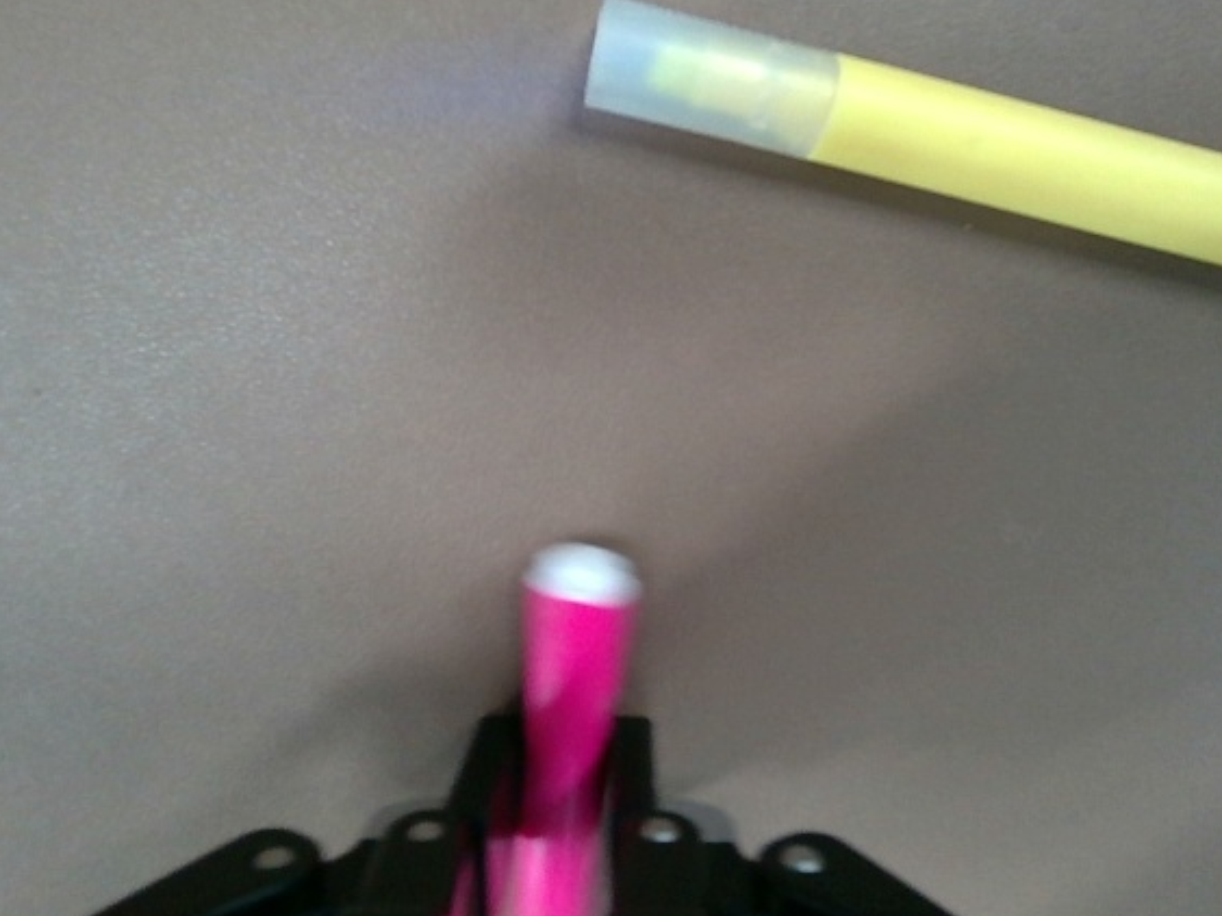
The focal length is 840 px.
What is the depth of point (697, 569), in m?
0.152
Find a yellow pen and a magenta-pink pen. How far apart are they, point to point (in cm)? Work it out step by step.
Yellow pen: pixel (663, 66), depth ≈ 12.2 cm
Magenta-pink pen: pixel (582, 587), depth ≈ 14.0 cm
Difference across the image ≈ 7.9 cm
Depth difference = 14.0 − 12.2 = 1.8 cm
Straight-line distance = √(difference across the image² + depth difference²) = √(7.9² + 1.8²) = 8.1 cm
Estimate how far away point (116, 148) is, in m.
0.129
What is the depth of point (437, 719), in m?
0.156
